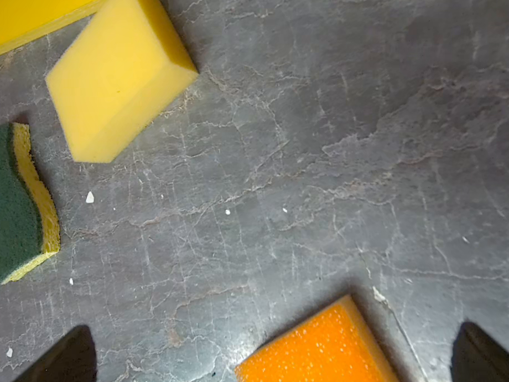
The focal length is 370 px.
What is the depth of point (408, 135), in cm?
18.3
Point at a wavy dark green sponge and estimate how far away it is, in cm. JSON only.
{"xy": [11, 197], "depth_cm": 29.4}
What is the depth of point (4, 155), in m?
0.30
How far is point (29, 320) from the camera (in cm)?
31.0
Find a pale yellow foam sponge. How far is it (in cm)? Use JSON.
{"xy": [121, 72], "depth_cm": 23.6}
